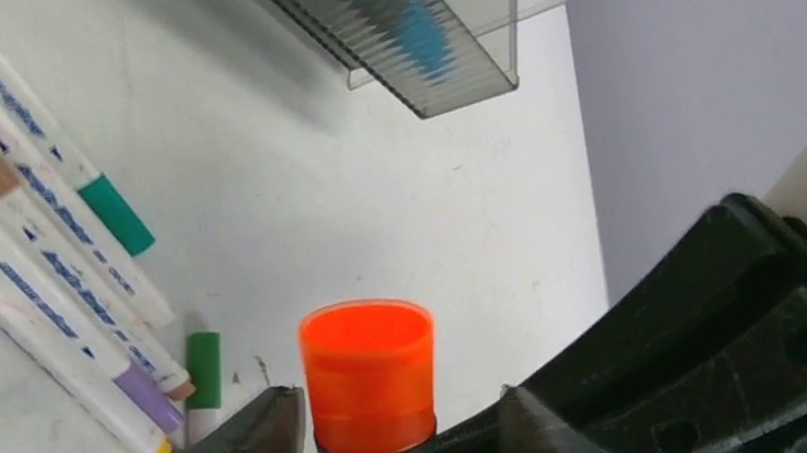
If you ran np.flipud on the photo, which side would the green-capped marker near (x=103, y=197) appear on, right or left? left
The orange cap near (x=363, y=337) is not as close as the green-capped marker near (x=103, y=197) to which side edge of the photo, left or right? left
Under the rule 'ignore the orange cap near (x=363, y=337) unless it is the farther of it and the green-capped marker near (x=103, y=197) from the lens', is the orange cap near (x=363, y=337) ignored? yes
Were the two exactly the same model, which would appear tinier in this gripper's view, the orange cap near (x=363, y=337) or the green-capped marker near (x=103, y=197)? the green-capped marker
